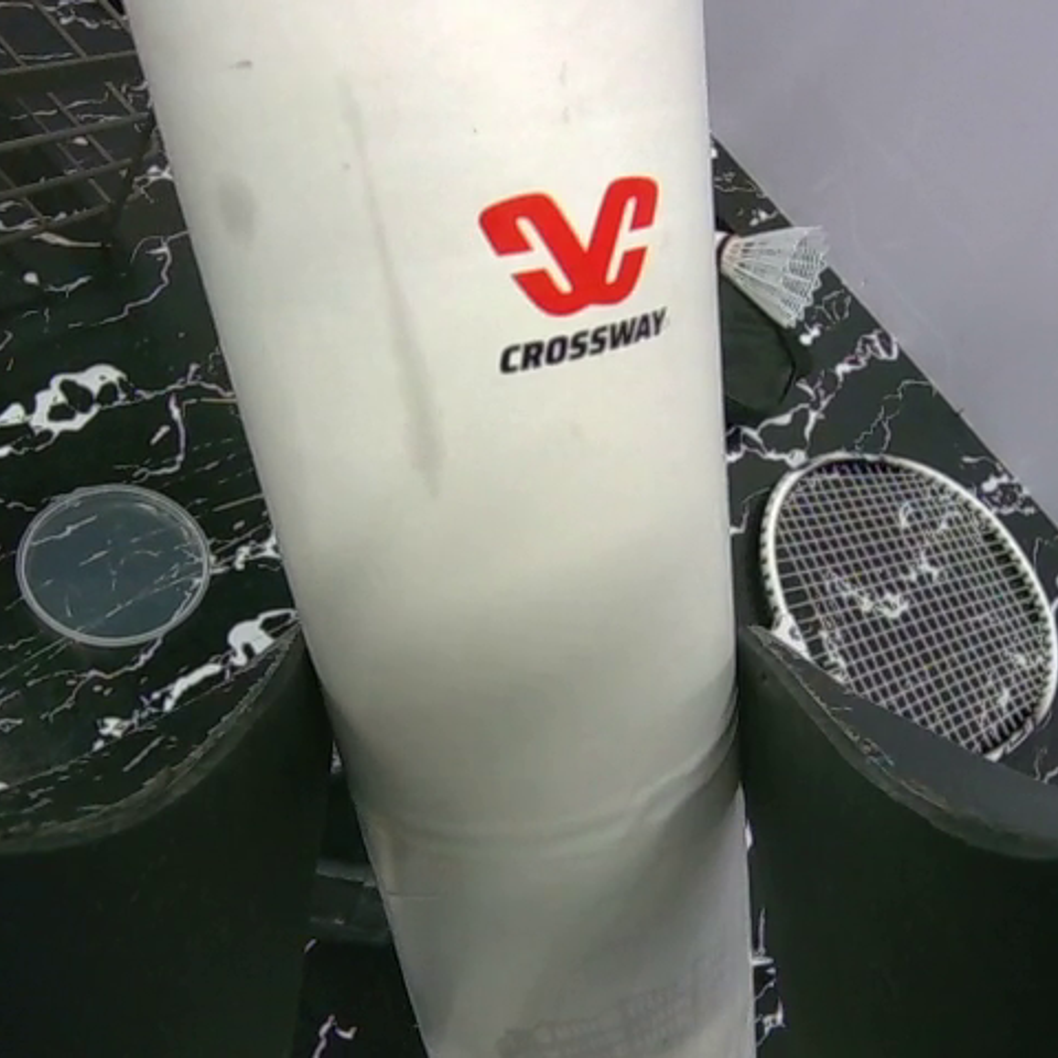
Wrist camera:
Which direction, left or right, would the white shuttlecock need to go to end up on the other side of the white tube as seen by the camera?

left

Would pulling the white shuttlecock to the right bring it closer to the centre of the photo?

no

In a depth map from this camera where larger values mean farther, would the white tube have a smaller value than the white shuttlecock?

yes

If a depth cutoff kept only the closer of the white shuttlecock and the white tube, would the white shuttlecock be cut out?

yes

